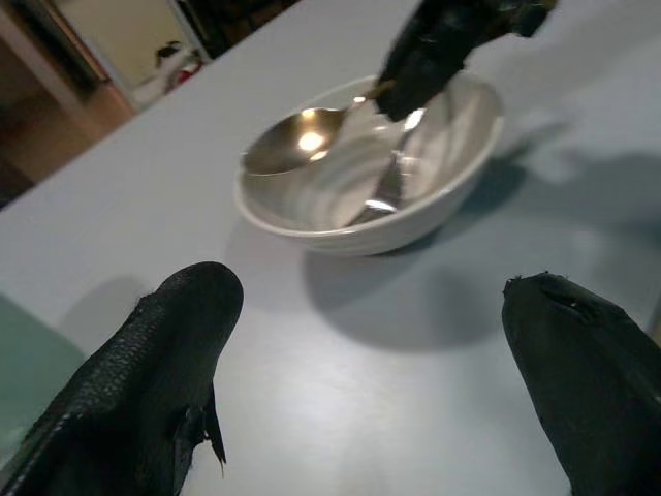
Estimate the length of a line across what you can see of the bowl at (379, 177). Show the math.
Physical span ≈ 13.2 cm
Endpoints: (273, 234), (502, 113)
Span in the image = √((502 − 273)² + (234 − 113)²) = 259 px
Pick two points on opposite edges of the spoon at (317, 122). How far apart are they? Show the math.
Physical span ≈ 2.9 cm
Endpoints: (311, 108), (329, 148)
Span in the image = √((329 − 311)² + (148 − 108)²) = 44 px
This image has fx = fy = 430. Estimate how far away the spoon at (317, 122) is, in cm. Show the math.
Distance = focal length × physical span / span in the image = 430 × 2.9 / 44 = 28.3 cm
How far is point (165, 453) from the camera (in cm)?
6.6
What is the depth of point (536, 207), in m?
0.251
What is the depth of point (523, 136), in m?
0.295
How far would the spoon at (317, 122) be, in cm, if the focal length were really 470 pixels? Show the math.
Distance = focal length × physical span / span in the image = 470 × 2.9 / 44 = 31.0 cm
